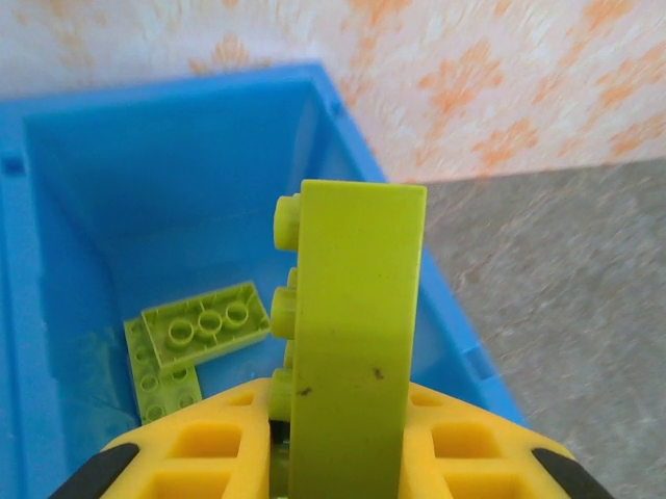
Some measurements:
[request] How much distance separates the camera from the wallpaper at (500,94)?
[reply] Approx. 28.0 centimetres
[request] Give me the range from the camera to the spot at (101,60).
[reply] Approx. 19.3 centimetres
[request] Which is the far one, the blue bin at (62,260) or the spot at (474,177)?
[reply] The spot at (474,177)
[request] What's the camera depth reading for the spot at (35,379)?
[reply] Approx. 12.4 centimetres
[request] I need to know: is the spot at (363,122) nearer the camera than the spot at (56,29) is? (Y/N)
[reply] N
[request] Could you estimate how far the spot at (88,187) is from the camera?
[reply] Approx. 21.2 centimetres
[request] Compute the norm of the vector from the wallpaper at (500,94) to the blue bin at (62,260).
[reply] Approx. 27.8 centimetres
